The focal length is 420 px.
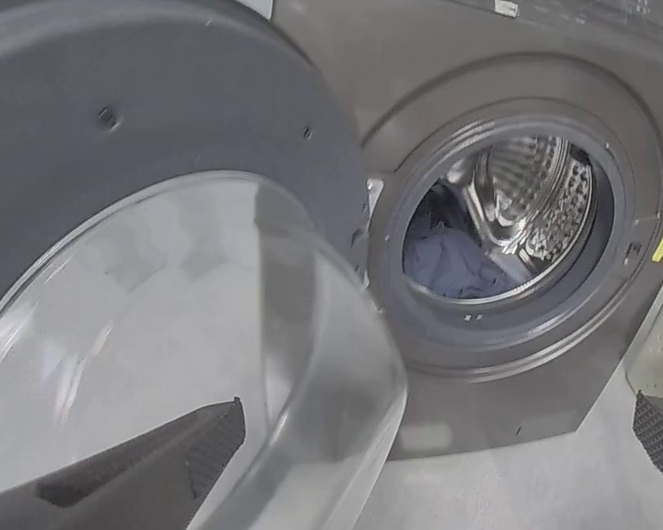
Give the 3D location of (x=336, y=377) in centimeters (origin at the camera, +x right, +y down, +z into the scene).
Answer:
(0.2, 9.5, 35.4)

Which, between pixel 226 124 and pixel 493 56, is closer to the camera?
pixel 226 124

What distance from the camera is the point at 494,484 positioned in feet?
2.216

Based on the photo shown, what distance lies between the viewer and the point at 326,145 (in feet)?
0.876

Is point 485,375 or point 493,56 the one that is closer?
point 493,56

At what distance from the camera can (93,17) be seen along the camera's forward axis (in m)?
0.117

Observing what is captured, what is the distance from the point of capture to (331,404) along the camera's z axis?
358mm

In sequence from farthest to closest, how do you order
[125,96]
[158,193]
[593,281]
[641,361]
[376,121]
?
1. [641,361]
2. [593,281]
3. [376,121]
4. [158,193]
5. [125,96]

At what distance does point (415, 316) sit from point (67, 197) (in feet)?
1.414

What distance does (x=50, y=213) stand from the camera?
0.134 metres

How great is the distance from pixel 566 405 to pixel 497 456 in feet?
0.542

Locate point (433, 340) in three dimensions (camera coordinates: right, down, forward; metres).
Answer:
(0.130, 0.102, 0.535)

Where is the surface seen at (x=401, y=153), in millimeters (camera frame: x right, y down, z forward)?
(67, -110, 395)

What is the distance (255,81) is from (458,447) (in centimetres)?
70.0

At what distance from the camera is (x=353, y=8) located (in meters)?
0.307

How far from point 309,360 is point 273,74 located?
9.89 inches

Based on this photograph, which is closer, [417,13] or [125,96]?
[125,96]

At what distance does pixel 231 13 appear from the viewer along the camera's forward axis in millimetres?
166

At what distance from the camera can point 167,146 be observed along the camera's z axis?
16.4 centimetres

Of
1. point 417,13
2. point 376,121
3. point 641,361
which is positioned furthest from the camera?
point 641,361

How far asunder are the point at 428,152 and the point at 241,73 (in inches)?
10.06

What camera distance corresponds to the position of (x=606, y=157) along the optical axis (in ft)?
1.283

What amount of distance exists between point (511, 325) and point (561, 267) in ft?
0.411
